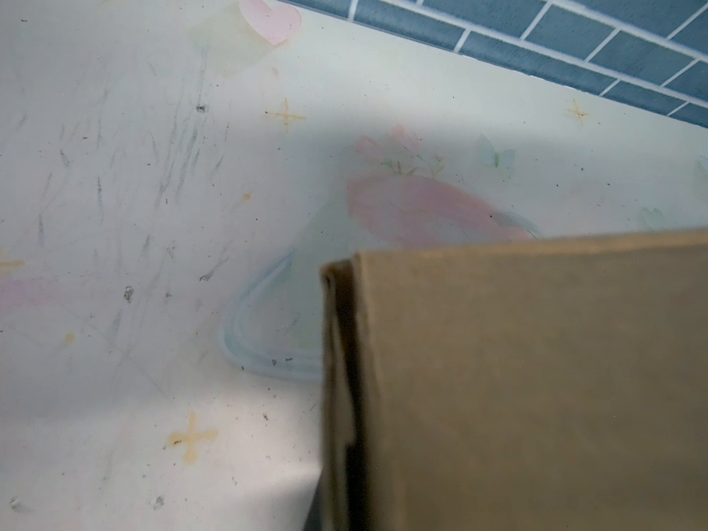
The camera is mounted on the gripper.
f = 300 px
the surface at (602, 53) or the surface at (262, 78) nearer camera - the surface at (262, 78)
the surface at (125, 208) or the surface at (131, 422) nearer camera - the surface at (131, 422)
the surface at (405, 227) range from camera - 24.1 cm
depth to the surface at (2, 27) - 20.6 cm
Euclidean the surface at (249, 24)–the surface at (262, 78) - 5.4 cm
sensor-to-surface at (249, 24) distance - 26.8 cm
